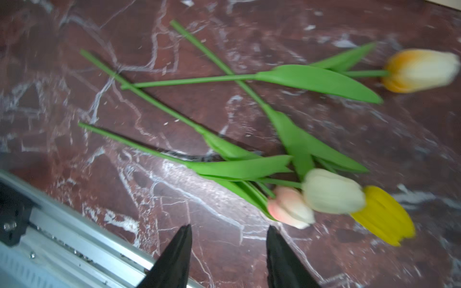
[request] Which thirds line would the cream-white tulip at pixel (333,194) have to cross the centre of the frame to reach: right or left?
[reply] Left
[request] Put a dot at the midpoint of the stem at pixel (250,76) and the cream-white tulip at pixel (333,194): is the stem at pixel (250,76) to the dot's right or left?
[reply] Left
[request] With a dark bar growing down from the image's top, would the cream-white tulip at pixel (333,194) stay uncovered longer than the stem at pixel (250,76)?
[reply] Yes
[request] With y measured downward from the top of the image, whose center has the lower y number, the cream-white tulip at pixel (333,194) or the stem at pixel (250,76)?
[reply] The stem
